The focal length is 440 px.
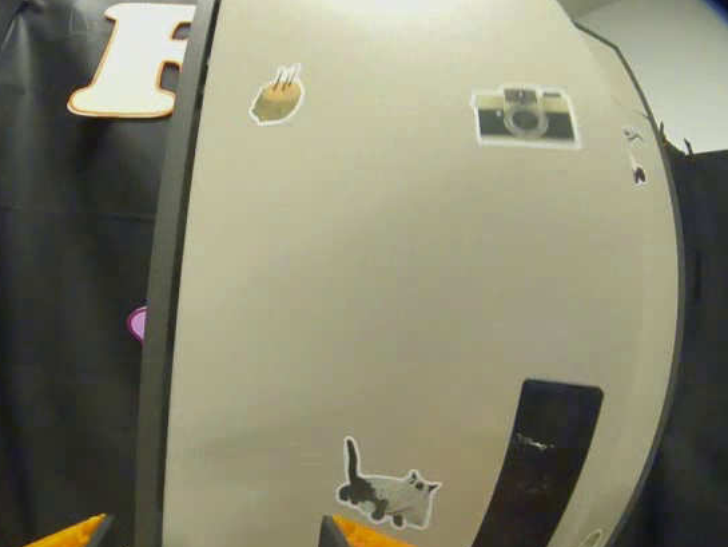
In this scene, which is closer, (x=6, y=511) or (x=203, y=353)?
(x=203, y=353)

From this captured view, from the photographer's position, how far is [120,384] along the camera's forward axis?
0.536 m

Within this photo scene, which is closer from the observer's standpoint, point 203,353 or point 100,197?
point 203,353

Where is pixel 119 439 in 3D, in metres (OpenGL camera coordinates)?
(-0.364, -0.288, -0.527)

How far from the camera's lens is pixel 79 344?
0.513 meters

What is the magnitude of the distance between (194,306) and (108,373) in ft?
1.374

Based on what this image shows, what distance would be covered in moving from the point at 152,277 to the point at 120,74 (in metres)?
0.526

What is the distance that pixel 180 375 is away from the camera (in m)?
0.237

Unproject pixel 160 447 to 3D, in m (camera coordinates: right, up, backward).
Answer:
(-0.125, -0.126, -0.228)

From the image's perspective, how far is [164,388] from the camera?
23.4cm

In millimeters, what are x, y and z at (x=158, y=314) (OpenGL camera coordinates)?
(-128, -28, -243)

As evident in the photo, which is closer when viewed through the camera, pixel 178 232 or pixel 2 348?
pixel 178 232

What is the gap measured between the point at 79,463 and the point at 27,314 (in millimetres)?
286

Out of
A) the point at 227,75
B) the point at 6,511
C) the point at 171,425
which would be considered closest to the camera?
the point at 171,425

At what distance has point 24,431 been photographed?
0.451 meters

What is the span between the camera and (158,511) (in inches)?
8.75

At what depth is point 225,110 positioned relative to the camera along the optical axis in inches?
10.26

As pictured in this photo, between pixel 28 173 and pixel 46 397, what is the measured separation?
40.6cm

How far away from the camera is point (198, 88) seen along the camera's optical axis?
269 millimetres

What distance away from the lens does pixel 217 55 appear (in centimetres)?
27.3

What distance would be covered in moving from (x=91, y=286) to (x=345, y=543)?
1.890ft

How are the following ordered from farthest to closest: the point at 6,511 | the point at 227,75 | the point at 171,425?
the point at 6,511
the point at 227,75
the point at 171,425

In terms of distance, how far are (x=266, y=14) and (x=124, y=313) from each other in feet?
1.624
